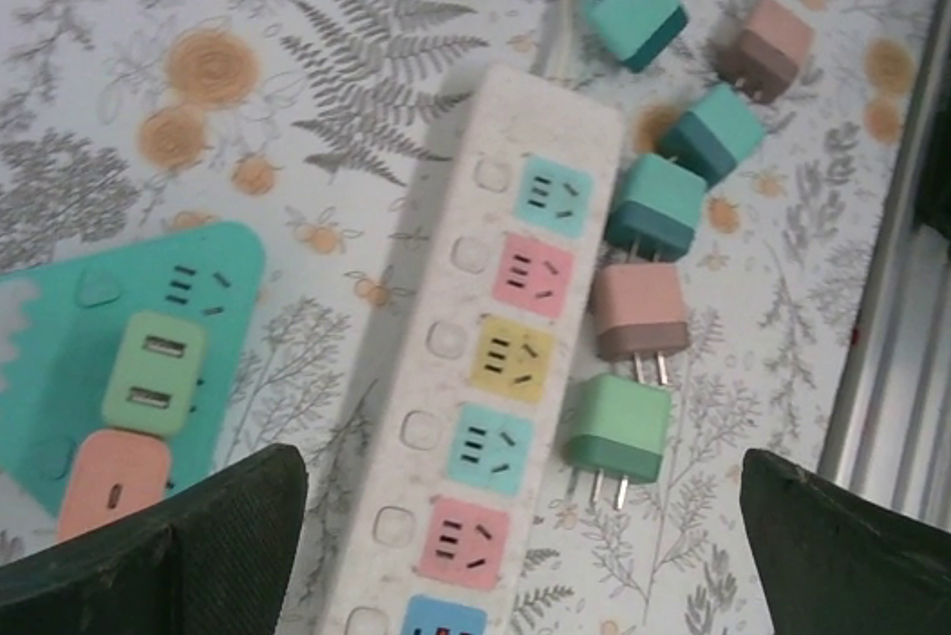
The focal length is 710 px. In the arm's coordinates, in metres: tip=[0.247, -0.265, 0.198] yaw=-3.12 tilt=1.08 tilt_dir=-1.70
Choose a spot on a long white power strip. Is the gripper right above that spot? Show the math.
Long white power strip: at (416, 480)
Where the gripper would land: (424, 485)
Gap right in the picture ≈ -0.004 m
Gap up in the picture ≈ 0.002 m
Picture right, in the arm's axes = (cos(yaw), sin(yaw)) = (cos(-3.12), sin(-3.12)) = (-1.000, -0.022)
Picture up, in the arm's axes = (-sin(yaw), cos(yaw)) = (0.022, -1.000)
Move = gap right × picture right + gap up × picture up = -0.004 × (-1.000, -0.022) + 0.002 × (0.022, -1.000) = (0.004, -0.002) m
Target = tip + move = (0.247, -0.265) + (0.004, -0.002) = (0.251, -0.267) m
Distance to move = √(0.004² + (-0.002)²) = 0.004 m
Lined up (within 0.02 m)? 0.004 < 0.02, so yes
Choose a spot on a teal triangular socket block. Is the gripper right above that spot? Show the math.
Teal triangular socket block: at (31, 326)
Where the gripper would land: (424, 485)
Gap right in the picture ≈ -0.150 m
Gap up in the picture ≈ 0.056 m
Picture right, in the arm's axes = (cos(yaw), sin(yaw)) = (cos(-3.12), sin(-3.12)) = (-1.000, -0.022)
Picture up, in the arm's axes = (-sin(yaw), cos(yaw)) = (0.022, -1.000)
Move = gap right × picture right + gap up × picture up = -0.150 × (-1.000, -0.022) + 0.056 × (0.022, -1.000) = (0.151, -0.053) m
Target = tip + move = (0.247, -0.265) + (0.151, -0.053) = (0.398, -0.318) m
Distance to move = √(0.151² + (-0.053)²) = 0.160 m
Lined up (within 0.02 m)? 0.160 ≥ 0.02, so no
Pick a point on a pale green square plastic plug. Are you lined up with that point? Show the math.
Pale green square plastic plug: at (150, 373)
Where the gripper would land: (424, 485)
Gap right in the picture ≈ -0.099 m
Gap up in the picture ≈ 0.034 m
Picture right, in the arm's axes = (cos(yaw), sin(yaw)) = (cos(-3.12), sin(-3.12)) = (-1.000, -0.022)
Picture up, in the arm's axes = (-sin(yaw), cos(yaw)) = (0.022, -1.000)
Move = gap right × picture right + gap up × picture up = -0.099 × (-1.000, -0.022) + 0.034 × (0.022, -1.000) = (0.100, -0.032) m
Target = tip + move = (0.247, -0.265) + (0.100, -0.032) = (0.347, -0.297) m
Distance to move = √(0.100² + (-0.032)²) = 0.105 m
Lined up (within 0.02 m)? 0.105 ≥ 0.02, so no
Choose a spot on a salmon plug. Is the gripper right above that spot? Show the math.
Salmon plug: at (112, 480)
Where the gripper would land: (424, 485)
Gap right in the picture ≈ -0.108 m
Gap up in the picture ≈ -0.001 m
Picture right, in the arm's axes = (cos(yaw), sin(yaw)) = (cos(-3.12), sin(-3.12)) = (-1.000, -0.022)
Picture up, in the arm's axes = (-sin(yaw), cos(yaw)) = (0.022, -1.000)
Move = gap right × picture right + gap up × picture up = -0.108 × (-1.000, -0.022) + (-0.001) × (0.022, -1.000) = (0.108, 0.003) m
Target = tip + move = (0.247, -0.265) + (0.108, 0.003) = (0.355, -0.262) m
Distance to move = √(0.108² + 0.003²) = 0.108 m
Lined up (within 0.02 m)? 0.108 ≥ 0.02, so no
